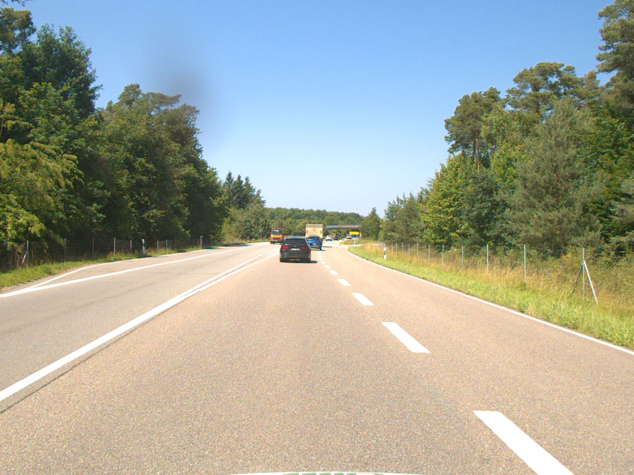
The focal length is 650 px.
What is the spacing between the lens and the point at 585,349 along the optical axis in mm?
9447

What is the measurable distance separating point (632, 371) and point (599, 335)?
10.1 ft

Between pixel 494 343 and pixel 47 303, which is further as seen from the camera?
pixel 47 303

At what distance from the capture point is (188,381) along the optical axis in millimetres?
6600

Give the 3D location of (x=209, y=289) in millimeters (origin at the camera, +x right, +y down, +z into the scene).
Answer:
(-2948, 1370, 17690)

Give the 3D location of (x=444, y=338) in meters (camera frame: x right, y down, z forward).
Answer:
(1.94, 1.47, 9.93)

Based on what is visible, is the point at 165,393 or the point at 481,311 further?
the point at 481,311

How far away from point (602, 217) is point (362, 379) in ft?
115

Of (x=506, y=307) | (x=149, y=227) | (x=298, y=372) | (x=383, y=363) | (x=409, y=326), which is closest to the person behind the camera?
(x=298, y=372)

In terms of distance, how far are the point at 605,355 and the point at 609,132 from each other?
39.1 metres

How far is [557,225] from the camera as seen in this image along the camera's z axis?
3422 cm

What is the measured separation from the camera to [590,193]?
3475 cm

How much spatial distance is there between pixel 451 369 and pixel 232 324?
4470mm

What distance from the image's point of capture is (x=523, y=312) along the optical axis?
14129 mm

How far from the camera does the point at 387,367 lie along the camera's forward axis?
757 centimetres

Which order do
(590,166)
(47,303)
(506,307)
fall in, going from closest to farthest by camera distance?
(47,303) → (506,307) → (590,166)

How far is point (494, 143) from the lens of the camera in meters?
57.3

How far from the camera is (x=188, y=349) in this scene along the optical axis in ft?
28.1

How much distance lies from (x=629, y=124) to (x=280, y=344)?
136ft

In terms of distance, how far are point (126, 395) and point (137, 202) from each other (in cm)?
5979

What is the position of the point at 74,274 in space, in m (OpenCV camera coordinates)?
(-8.56, 1.26, 22.64)

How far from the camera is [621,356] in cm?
896

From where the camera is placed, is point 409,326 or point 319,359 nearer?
point 319,359
